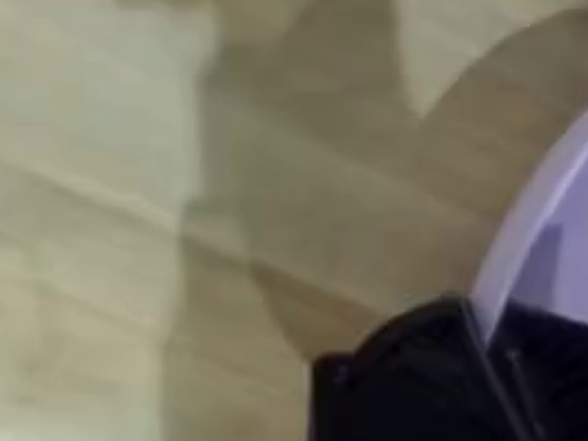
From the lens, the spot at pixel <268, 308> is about 29.3cm away.
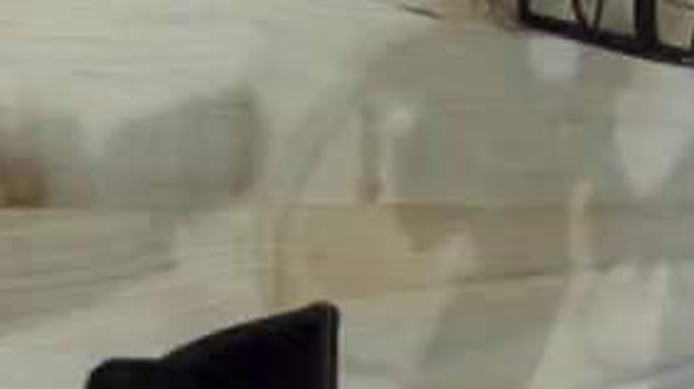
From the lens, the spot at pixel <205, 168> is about 35.8cm away.
